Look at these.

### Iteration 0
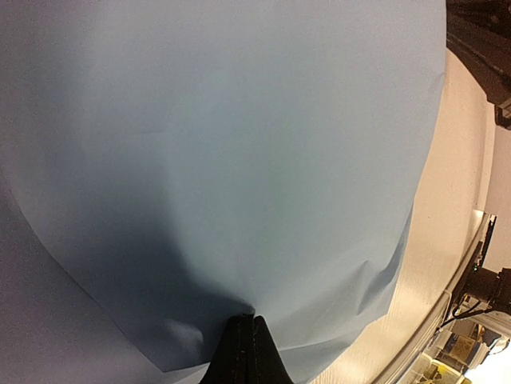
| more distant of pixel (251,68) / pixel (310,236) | Pixel (310,236) |
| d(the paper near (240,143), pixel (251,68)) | 2.3 centimetres |

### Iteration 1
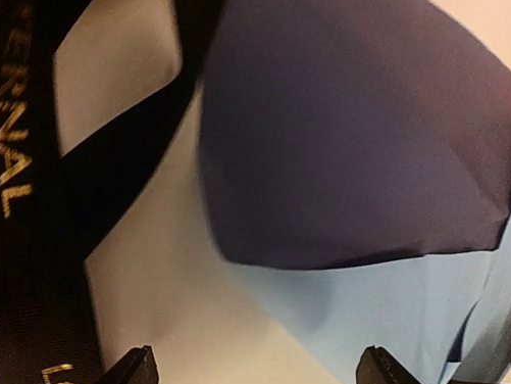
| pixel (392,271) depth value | 16.9 centimetres |
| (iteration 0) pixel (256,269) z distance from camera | 9.2 centimetres |
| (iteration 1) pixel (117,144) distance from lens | 9.1 centimetres |
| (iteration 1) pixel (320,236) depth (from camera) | 13.7 centimetres |
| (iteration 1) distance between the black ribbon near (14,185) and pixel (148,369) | 6.3 centimetres |
